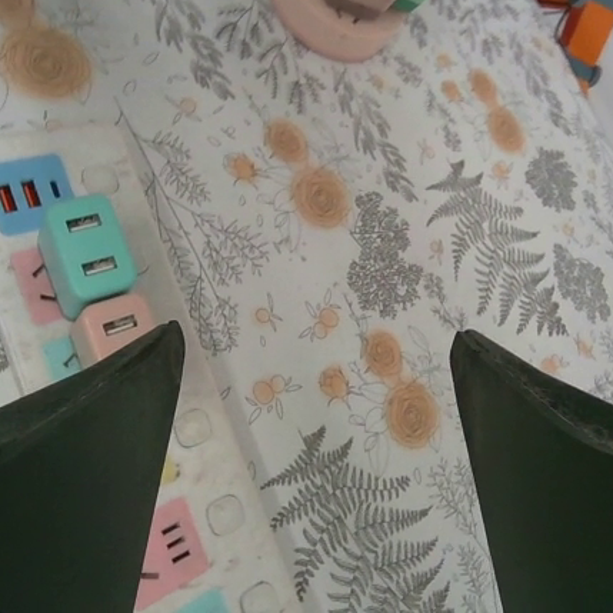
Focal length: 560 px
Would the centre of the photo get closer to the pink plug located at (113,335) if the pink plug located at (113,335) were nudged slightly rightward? yes
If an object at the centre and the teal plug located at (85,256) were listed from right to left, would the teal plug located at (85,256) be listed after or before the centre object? after
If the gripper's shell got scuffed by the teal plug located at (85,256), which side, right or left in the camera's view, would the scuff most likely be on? left
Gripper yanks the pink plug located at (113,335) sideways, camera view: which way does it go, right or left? right
